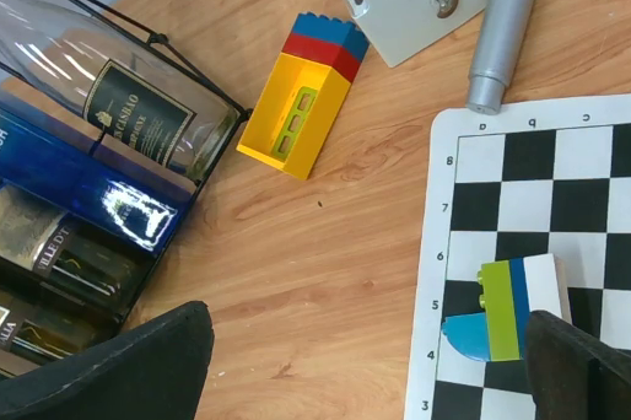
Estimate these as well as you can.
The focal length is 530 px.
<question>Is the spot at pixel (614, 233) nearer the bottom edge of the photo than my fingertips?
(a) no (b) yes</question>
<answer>(a)</answer>
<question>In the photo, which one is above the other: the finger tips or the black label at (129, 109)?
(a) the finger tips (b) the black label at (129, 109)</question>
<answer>(b)</answer>
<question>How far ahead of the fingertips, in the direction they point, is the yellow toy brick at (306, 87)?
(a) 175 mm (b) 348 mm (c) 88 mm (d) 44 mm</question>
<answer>(b)</answer>
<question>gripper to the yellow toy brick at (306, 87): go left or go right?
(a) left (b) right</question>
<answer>(a)</answer>
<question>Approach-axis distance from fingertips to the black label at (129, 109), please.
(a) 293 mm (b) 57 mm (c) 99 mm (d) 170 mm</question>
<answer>(a)</answer>
